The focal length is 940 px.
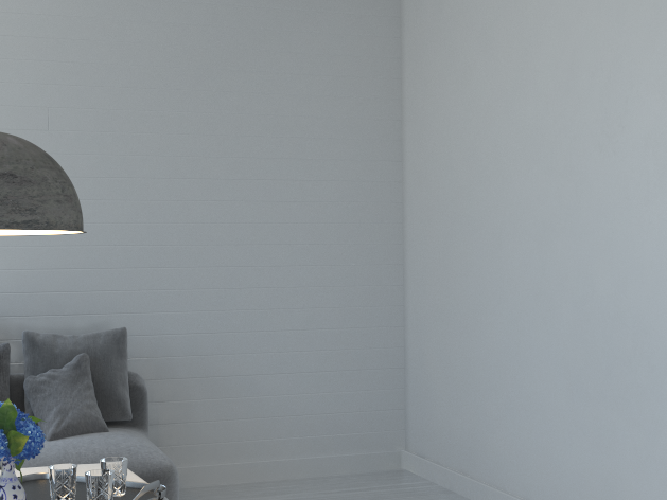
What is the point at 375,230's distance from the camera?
6.73 m

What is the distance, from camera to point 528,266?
17.6 feet

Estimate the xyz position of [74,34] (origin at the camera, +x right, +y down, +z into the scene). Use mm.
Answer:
(-1667, -1393, 5961)

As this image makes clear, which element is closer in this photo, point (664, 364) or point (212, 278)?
point (664, 364)

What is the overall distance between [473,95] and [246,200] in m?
1.64

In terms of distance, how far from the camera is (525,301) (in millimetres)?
5383

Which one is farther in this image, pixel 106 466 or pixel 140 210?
pixel 140 210

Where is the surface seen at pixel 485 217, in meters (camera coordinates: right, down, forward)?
(0.91, -0.19, 5.77)

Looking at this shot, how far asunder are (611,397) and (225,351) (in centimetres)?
262

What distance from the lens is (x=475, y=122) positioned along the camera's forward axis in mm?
5869

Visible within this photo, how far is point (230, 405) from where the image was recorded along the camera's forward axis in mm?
6313

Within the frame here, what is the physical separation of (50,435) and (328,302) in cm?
229

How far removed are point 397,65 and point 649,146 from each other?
2698 millimetres

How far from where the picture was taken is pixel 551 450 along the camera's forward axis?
516 centimetres

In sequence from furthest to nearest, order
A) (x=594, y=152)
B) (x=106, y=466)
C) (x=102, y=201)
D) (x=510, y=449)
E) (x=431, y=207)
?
(x=431, y=207), (x=102, y=201), (x=510, y=449), (x=594, y=152), (x=106, y=466)

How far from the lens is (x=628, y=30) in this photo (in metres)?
4.58

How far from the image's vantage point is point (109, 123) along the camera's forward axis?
6038 millimetres

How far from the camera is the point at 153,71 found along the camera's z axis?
6150 millimetres

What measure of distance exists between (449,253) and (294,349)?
1249mm

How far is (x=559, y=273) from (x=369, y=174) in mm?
1993

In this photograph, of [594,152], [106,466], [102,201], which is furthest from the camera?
[102,201]

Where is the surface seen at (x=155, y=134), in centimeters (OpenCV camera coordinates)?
(-118, -77, 615)

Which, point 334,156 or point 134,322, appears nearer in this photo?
point 134,322
